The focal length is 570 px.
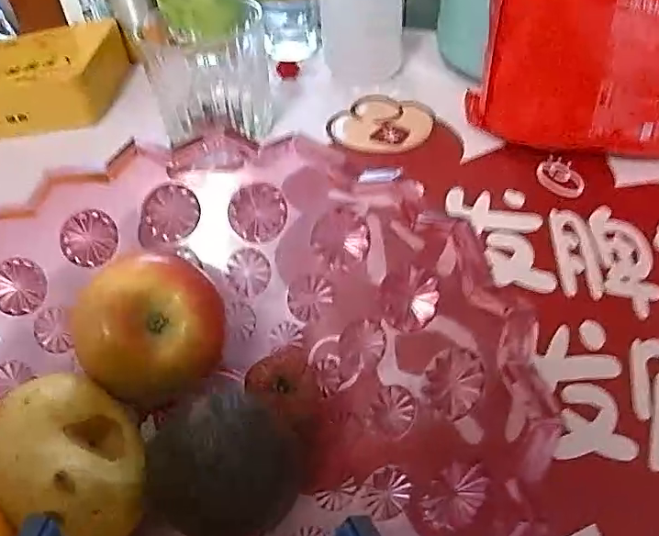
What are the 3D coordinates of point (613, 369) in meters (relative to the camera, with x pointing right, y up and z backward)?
(0.151, -0.044, -0.264)

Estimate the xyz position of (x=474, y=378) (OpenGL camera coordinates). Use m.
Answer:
(0.054, -0.038, -0.201)

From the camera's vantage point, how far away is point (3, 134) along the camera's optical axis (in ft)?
1.29

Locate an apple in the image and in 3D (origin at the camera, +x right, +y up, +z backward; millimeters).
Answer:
[149, 328], at (-70, -23, -209)

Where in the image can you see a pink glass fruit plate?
[106,206]

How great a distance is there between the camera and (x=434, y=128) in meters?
0.38

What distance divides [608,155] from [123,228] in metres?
0.34

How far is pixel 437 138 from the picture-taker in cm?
37.7

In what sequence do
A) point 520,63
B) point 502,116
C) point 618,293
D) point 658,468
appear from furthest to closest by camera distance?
point 502,116 > point 520,63 > point 618,293 > point 658,468

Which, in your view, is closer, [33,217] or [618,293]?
[33,217]

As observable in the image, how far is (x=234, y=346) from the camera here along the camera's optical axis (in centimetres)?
26.1

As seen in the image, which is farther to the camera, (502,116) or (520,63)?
(502,116)

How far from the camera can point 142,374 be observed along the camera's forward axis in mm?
207

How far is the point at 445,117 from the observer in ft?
1.29

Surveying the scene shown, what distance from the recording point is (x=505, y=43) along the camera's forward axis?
0.33m

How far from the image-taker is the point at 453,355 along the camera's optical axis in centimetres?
21.2

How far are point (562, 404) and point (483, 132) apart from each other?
8.09 inches

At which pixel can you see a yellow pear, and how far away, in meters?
(66, 460), 0.165 meters

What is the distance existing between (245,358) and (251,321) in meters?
0.02

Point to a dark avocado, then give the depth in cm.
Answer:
[222, 463], 17.9 cm

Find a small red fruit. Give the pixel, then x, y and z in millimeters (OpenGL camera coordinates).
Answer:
(273, 382), at (-23, -46, -224)

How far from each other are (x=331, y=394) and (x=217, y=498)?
79 mm
